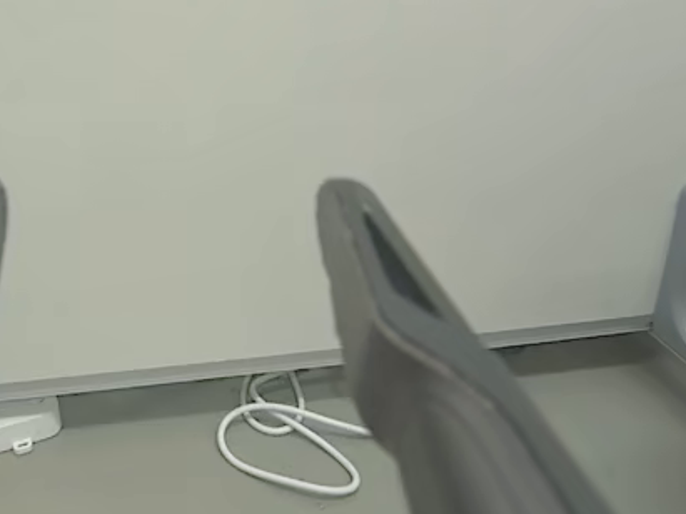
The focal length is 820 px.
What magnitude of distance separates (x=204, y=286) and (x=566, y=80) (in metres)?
0.396

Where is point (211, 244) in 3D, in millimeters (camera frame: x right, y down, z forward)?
(-126, -11, 783)

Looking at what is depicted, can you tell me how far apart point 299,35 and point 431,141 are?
0.171 m

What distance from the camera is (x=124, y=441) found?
0.854 metres

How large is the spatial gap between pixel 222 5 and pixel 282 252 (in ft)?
0.837

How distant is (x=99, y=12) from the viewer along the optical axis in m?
0.640

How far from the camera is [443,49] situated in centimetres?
75.0

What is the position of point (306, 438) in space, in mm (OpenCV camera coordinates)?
(-40, 186, 885)

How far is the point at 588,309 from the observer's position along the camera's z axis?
0.957 metres

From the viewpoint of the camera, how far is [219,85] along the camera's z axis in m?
0.704

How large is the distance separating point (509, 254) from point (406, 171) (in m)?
0.158

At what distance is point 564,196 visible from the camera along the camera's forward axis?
34.29 inches

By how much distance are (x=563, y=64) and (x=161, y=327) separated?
0.461 meters

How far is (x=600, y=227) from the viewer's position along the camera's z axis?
904mm

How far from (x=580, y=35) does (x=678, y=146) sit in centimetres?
17.4

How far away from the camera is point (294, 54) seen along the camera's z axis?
709 millimetres

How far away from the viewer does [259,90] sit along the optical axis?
2.355ft

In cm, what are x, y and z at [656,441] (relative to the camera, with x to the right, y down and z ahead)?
(31.2, 18.3, 92.8)
